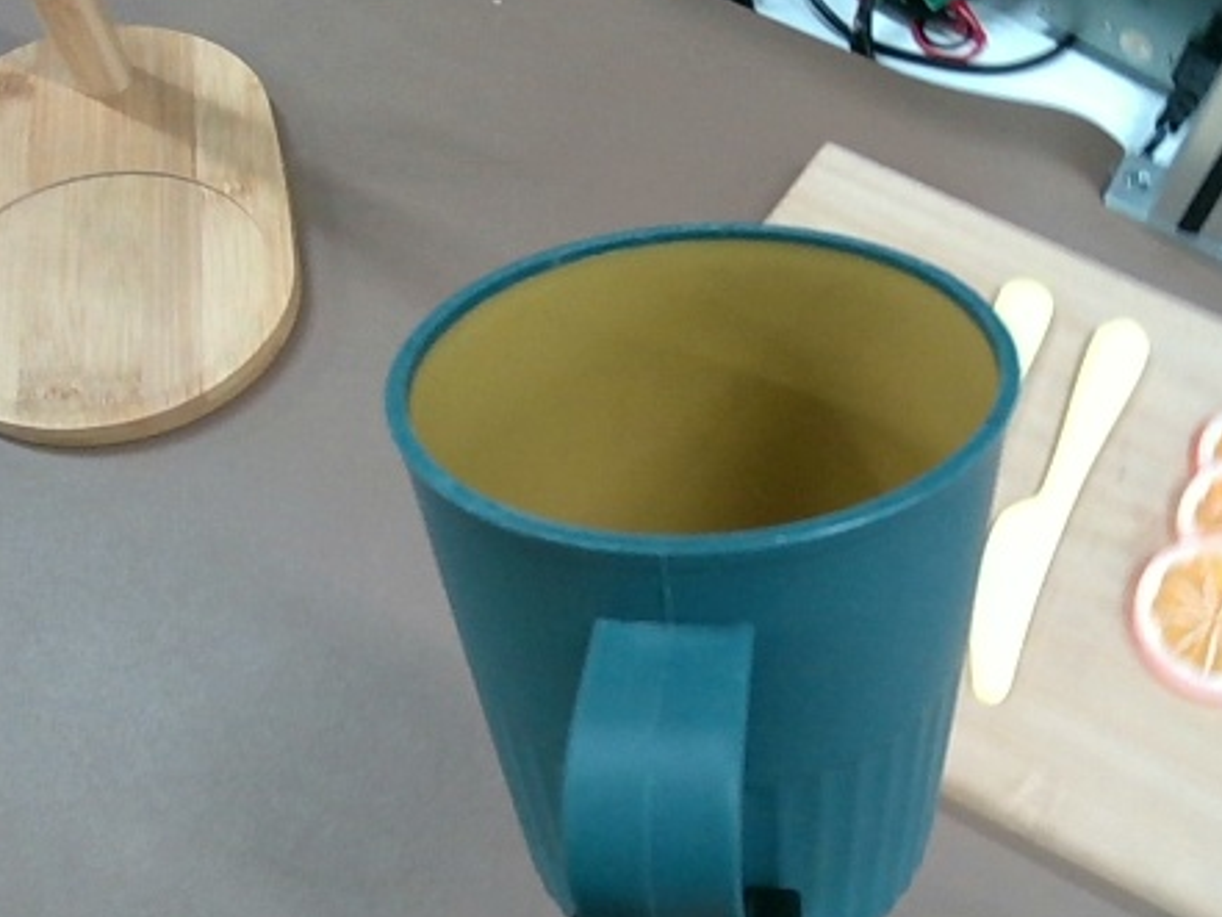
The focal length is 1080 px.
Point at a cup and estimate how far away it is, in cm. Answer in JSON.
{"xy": [699, 450], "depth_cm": 18.8}
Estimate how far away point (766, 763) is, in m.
0.133
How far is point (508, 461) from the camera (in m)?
0.163
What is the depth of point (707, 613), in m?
0.115
